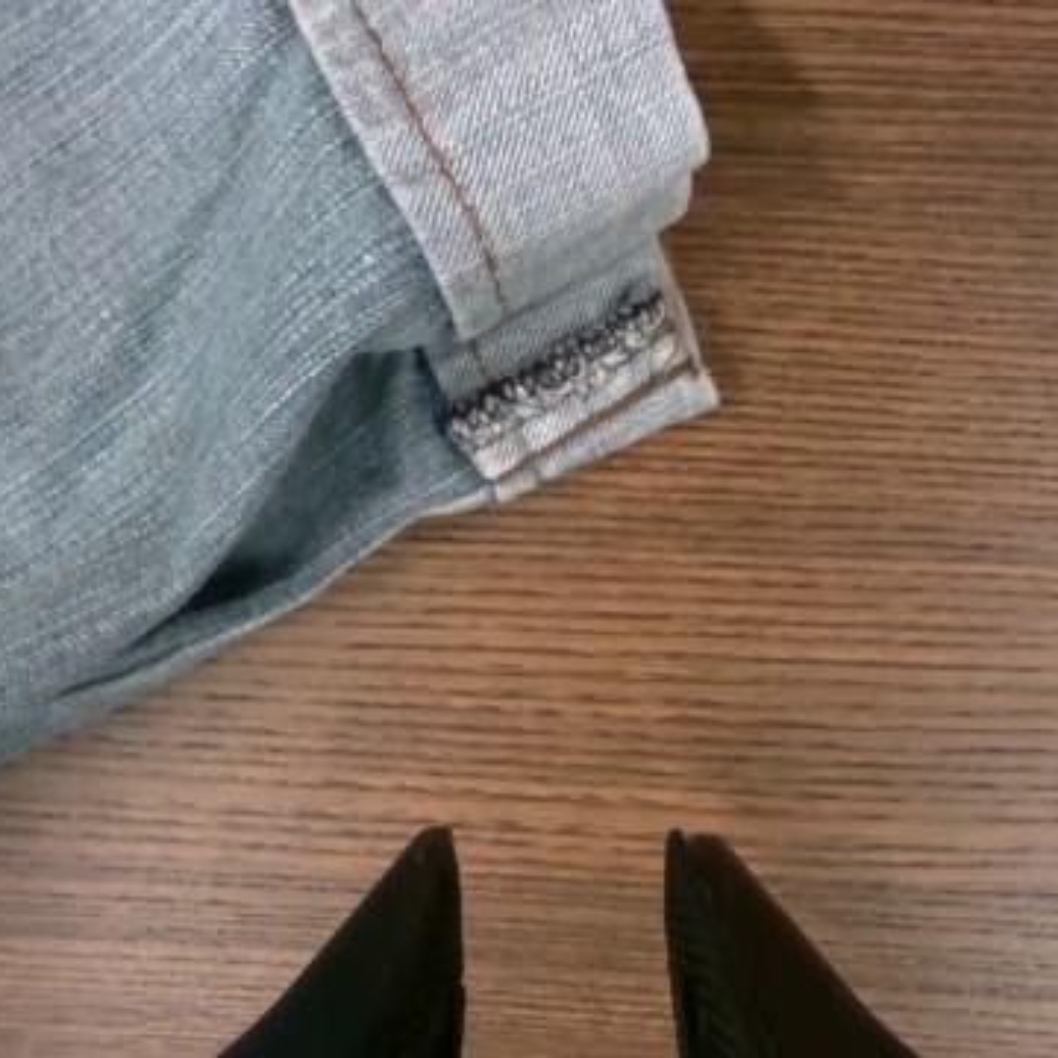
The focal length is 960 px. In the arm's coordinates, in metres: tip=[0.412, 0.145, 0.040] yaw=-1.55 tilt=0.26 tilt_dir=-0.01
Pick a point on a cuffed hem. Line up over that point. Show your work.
Cuffed hem: at (568, 351)
Spot straight below the gripper: (582, 706)
Offset right in the image ≈ -0.003 m
Offset up in the image ≈ 0.052 m
Image right, in the arm's axes = (cos(yaw), sin(yaw)) = (cos(-1.55), sin(-1.55)) = (0.021, -1.000)
Image up, in the arm's axes = (-sin(yaw), cos(yaw)) = (1.000, 0.021)
Move = offset right · image right + offset up · image up = -0.003 · (0.021, -1.000) + 0.052 · (1.000, 0.021) = (0.052, 0.004) m
New position = tip + move = (0.412, 0.145) + (0.052, 0.004) = (0.464, 0.149) m
Distance to move = √(0.052² + 0.004²) = 0.052 m
Lined up to begin with (within 0.02 m)? 0.052 ≥ 0.02, so no
